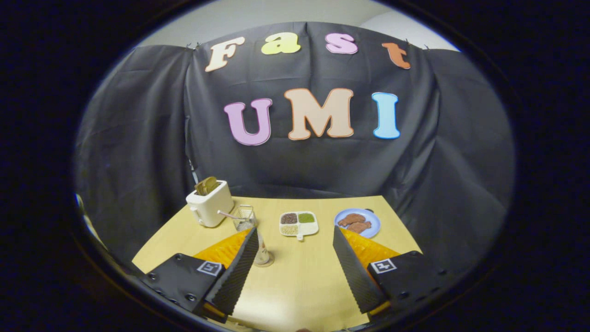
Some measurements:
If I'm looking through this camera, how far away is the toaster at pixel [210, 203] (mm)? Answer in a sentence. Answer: The camera depth at the toaster at pixel [210, 203] is 545 millimeters.
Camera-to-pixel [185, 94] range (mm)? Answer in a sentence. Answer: The estimated depth of pixel [185, 94] from the camera is 747 millimeters.
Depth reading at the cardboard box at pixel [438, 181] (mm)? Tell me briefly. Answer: The camera can't see the cardboard box from here.
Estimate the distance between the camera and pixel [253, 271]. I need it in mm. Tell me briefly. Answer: The image puts pixel [253, 271] at a depth of 364 millimeters.
